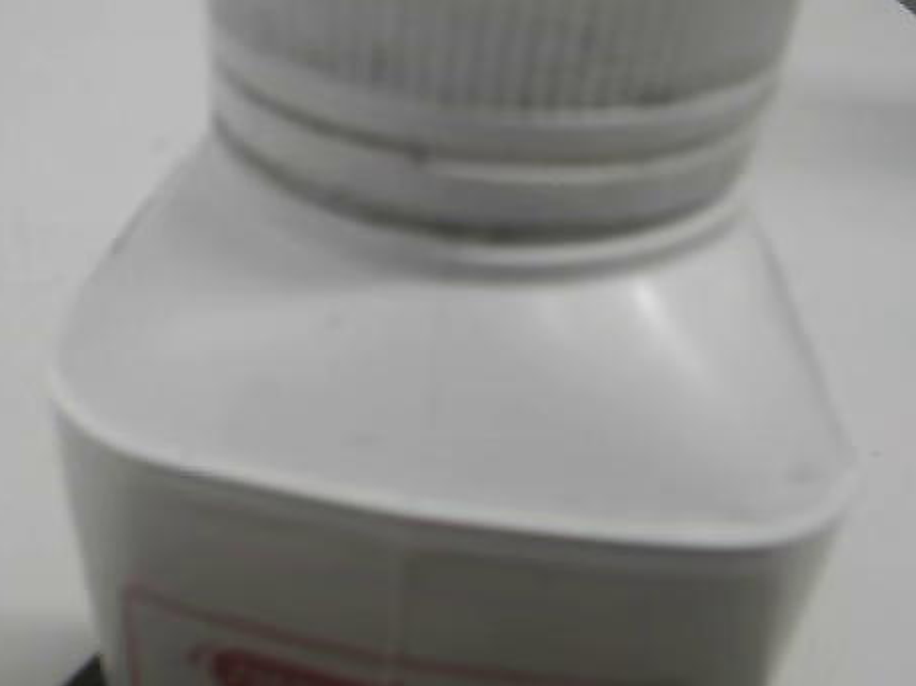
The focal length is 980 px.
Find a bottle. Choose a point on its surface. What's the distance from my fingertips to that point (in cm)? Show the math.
Where the fingertips would meet: at (394, 655), depth ≈ 12.0 cm
Bottle: at (459, 459), depth ≈ 19.5 cm
Ahead = object depth - fingertip depth = 19.5 - 12.0 = 7.5 cm
Right of the fingertips ≈ 1.5 cm
Down from the fingertips ≈ -1.7 cm
Straight-line distance = √(ahead² + right² + down²) = √(7.5² + 1.5² + (-1.7)²) = 7.8 cm
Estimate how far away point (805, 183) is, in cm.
31.1
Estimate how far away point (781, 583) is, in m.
0.175
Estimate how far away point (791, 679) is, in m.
0.161
